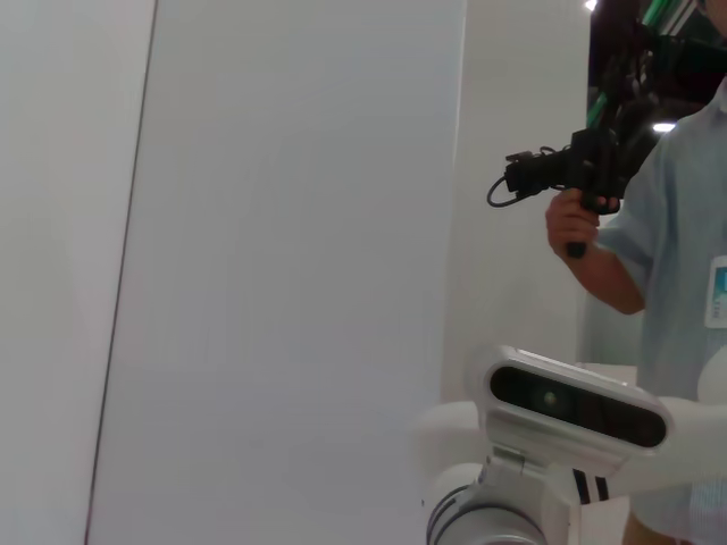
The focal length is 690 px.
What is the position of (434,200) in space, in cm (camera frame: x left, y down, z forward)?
(-9.7, -9.3, 85.0)

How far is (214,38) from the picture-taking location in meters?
0.862

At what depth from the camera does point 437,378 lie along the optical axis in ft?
2.736

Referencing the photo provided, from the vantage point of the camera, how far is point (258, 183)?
2.779 feet

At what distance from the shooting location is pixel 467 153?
1919 mm

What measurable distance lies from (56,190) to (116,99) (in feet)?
0.517

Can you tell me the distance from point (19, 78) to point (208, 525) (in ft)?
1.679

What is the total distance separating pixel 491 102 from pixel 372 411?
1.332 meters

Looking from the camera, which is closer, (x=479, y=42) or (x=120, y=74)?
(x=120, y=74)

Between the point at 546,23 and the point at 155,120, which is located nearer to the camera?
the point at 155,120

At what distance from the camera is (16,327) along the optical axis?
643 millimetres

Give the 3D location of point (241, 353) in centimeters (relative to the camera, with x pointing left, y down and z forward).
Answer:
(13.7, 9.3, 82.5)

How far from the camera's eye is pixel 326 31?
2.835ft

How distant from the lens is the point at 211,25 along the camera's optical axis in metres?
0.864

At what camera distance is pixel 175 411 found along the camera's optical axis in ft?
2.672

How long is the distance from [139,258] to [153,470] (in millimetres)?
250

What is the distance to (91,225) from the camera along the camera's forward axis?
0.761 m

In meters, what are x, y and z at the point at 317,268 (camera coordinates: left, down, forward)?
(0.047, -0.009, 0.839)

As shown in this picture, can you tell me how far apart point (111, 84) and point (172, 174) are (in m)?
0.122

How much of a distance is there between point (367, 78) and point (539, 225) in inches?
45.56

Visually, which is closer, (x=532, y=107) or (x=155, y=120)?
(x=155, y=120)
